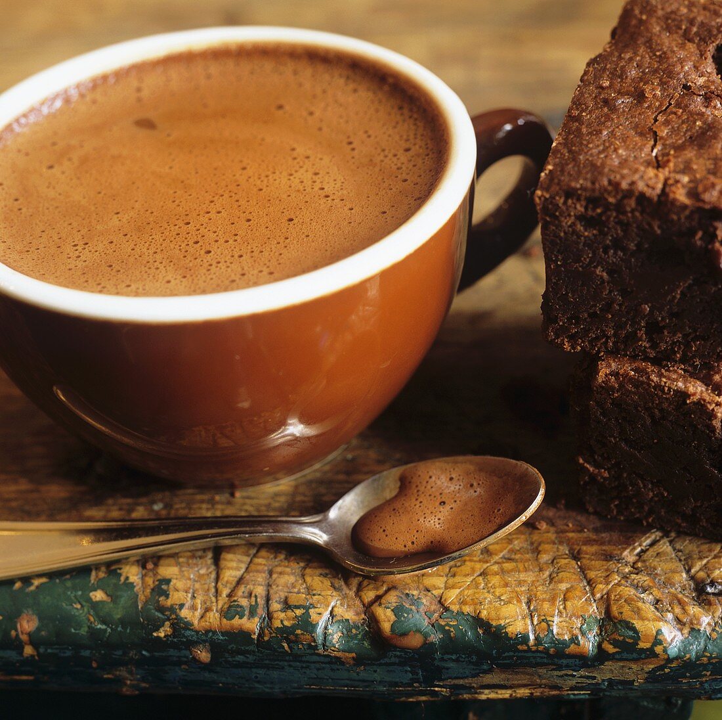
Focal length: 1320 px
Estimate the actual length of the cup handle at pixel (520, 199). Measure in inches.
Roughly 1.6 in.

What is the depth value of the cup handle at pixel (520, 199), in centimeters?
Roughly 30.7 cm.

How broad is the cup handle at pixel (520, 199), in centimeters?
Roughly 1.3 cm.

